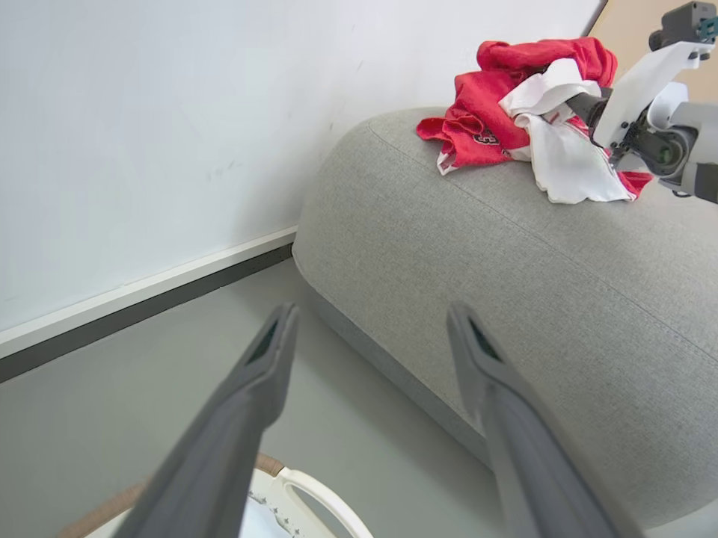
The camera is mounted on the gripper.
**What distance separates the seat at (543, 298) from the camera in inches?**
13.3in

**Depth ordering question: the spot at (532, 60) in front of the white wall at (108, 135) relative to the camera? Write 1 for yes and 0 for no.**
0

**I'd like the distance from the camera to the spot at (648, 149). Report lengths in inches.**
13.2in

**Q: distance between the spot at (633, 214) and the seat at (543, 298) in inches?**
6.3in

